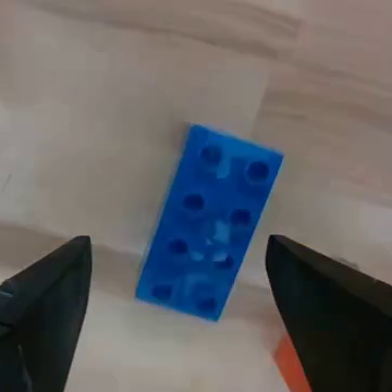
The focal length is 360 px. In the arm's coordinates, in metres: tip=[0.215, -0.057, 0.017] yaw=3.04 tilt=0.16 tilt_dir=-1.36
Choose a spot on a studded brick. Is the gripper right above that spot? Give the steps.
Studded brick: pixel (210, 222)
Going straight down, the gripper lands at: (187, 243)
Gap right in the image ≈ 0.007 m
Gap up in the image ≈ 0.008 m
Image right, in the arm's axes = (cos(yaw), sin(yaw)) = (cos(3.04), sin(3.04)) = (-0.995, 0.101)
Image up, in the arm's axes = (-sin(yaw), cos(yaw)) = (-0.101, -0.995)
Move = gap right × image right + gap up × image up = 0.007 × (-0.995, 0.101) + 0.008 × (-0.101, -0.995) = (-0.008, -0.007) m
Goal = tip + move = (0.215, -0.057) + (-0.008, -0.007) = (0.207, -0.064) m
Length of the move = √((-0.008)² + (-0.007)²) = 0.011 m
Lined up (within 0.02 m)? 0.011 < 0.02, so yes
